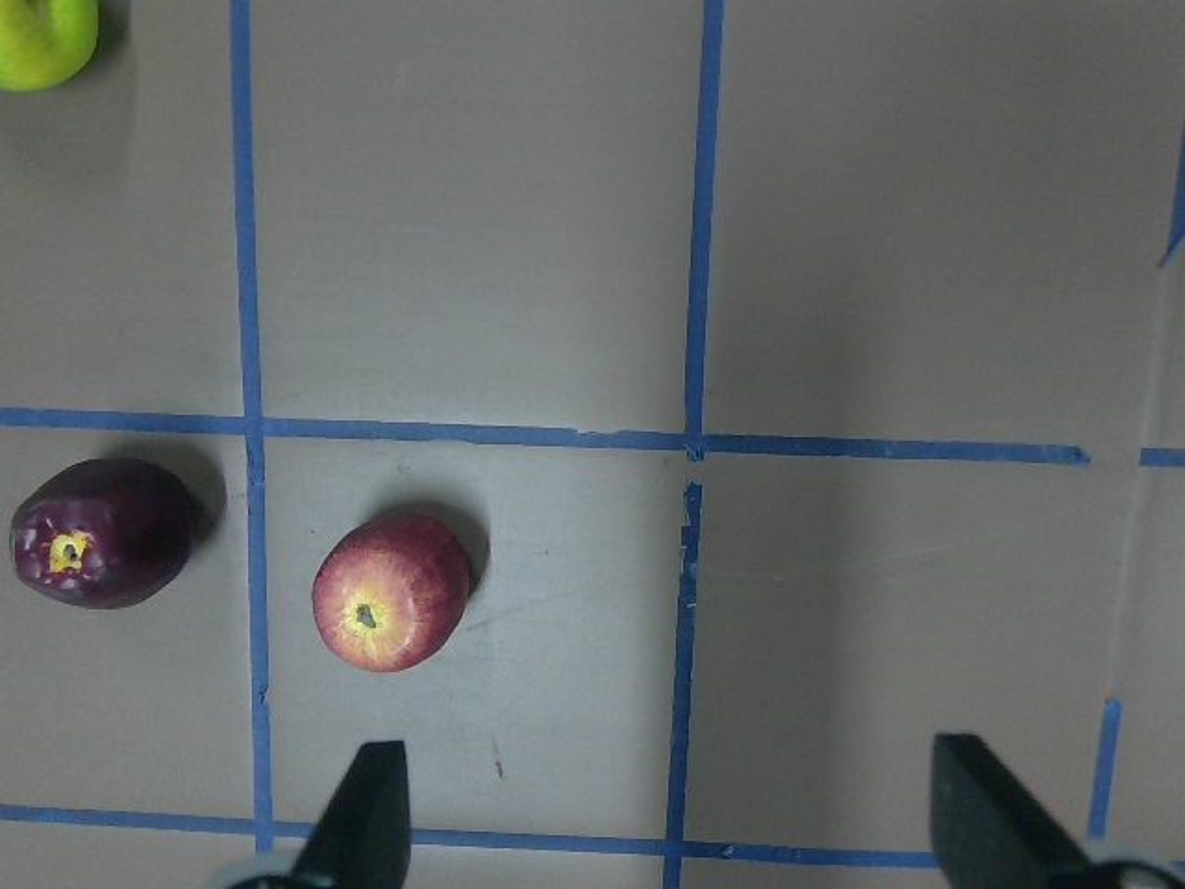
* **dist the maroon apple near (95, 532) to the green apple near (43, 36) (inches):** 9.2
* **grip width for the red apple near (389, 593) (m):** 0.083
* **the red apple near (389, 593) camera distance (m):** 0.415
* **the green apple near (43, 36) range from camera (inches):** 15.7
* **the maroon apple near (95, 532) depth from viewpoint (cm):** 40.7
